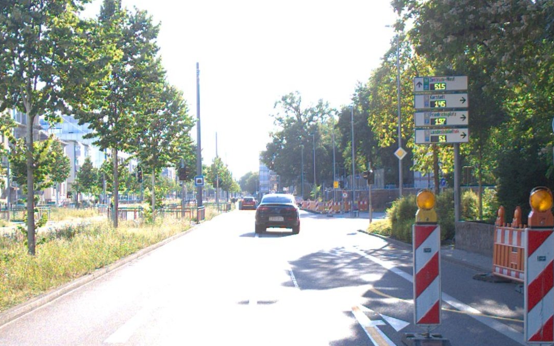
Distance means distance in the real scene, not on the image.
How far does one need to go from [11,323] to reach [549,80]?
79.2ft

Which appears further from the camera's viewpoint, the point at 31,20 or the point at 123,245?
the point at 123,245

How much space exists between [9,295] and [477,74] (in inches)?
906

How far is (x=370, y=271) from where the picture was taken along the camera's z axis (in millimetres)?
18153

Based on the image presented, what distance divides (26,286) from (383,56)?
29.2 meters

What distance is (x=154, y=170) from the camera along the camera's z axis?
36749 millimetres

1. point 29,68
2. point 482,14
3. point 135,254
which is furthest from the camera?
point 482,14

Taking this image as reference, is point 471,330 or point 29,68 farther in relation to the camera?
point 29,68

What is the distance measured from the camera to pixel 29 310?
1093cm

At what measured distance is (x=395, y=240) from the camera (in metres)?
31.0

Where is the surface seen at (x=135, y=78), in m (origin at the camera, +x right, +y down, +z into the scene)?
(-4.52, -2.88, 26.52)

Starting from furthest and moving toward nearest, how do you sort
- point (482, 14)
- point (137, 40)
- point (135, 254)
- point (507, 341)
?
point (137, 40)
point (482, 14)
point (135, 254)
point (507, 341)

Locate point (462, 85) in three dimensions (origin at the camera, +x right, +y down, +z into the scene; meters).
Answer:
(6.27, -2.83, 28.67)

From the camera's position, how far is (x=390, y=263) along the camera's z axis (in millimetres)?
20251

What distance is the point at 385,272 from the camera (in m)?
18.1

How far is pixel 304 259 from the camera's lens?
21.3m

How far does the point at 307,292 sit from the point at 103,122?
1515cm

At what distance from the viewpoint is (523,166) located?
2242 cm

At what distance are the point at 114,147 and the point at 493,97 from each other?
1475 cm

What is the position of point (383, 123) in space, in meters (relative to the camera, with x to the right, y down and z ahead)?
(5.05, -2.23, 40.05)

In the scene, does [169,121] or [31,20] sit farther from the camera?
[169,121]

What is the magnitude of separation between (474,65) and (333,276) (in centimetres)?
1614

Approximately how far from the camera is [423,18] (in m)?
24.3
